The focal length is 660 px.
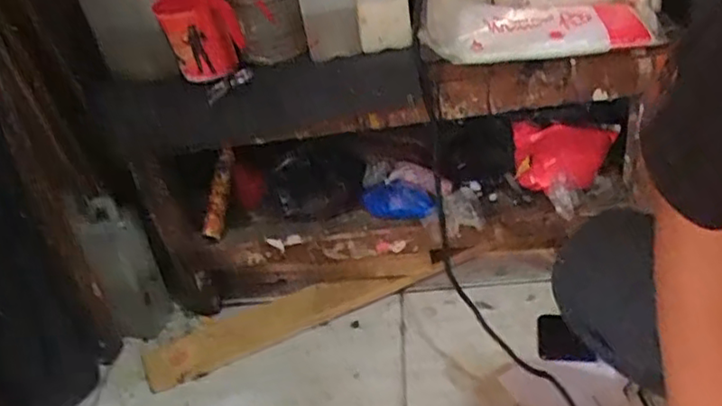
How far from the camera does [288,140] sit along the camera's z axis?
76.8 centimetres

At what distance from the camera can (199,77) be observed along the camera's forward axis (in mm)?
741

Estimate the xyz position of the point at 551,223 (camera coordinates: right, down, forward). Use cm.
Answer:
(24.4, 2.6, 83.6)

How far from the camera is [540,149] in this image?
0.825 meters

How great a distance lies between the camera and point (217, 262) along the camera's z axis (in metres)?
0.878

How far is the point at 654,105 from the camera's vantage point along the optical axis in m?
0.704

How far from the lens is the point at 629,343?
1.696ft

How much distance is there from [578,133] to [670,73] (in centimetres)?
14.8

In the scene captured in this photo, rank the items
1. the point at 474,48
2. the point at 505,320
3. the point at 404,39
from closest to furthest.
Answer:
1. the point at 474,48
2. the point at 404,39
3. the point at 505,320

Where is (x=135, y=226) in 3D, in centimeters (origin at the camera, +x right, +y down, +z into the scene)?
(-28.9, 3.1, 86.8)

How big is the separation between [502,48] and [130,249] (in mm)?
542

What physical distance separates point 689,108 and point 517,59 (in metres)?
0.207

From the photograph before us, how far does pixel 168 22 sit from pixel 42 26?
138 mm

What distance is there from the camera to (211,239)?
845 mm

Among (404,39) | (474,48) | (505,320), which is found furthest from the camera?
(505,320)

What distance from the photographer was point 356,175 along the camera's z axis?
34.01 inches

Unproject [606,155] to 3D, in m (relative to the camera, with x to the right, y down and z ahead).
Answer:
(0.300, -0.058, 0.797)

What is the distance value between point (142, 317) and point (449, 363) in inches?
17.48

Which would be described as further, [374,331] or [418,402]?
[374,331]

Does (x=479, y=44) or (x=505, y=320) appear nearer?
(x=479, y=44)

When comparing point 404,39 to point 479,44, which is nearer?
point 479,44

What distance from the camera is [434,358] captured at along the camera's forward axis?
85.3 cm

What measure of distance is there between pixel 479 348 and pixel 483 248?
15.1 cm
